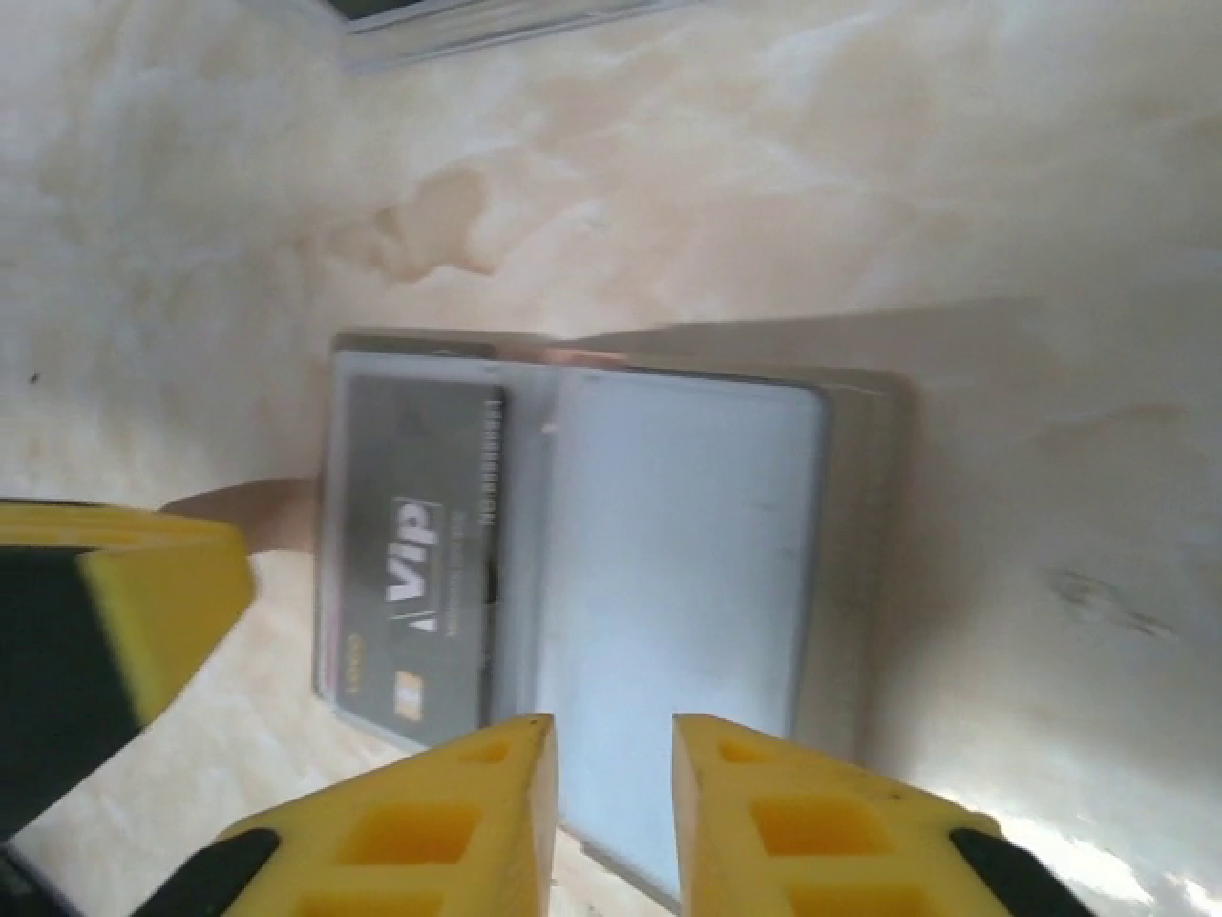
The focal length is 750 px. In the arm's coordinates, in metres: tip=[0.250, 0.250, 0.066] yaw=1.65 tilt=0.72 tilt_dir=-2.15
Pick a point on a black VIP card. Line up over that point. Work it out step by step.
Black VIP card: pixel (422, 469)
Going straight down, the gripper lands at: (754, 667)
Gap right in the picture ≈ -0.087 m
Gap up in the picture ≈ 0.032 m
Picture right, in the arm's axes = (cos(yaw), sin(yaw)) = (cos(1.65), sin(1.65)) = (-0.079, 0.997)
Picture up, in the arm's axes = (-sin(yaw), cos(yaw)) = (-0.997, -0.079)
Move = gap right × picture right + gap up × picture up = -0.087 × (-0.079, 0.997) + 0.032 × (-0.997, -0.079) = (-0.025, -0.089) m
Goal = tip + move = (0.250, 0.250) + (-0.025, -0.089) = (0.225, 0.161) m
Length of the move = √((-0.025)² + (-0.089)²) = 0.092 m
Lined up already (within 0.02 m)? 0.092 ≥ 0.02, so no
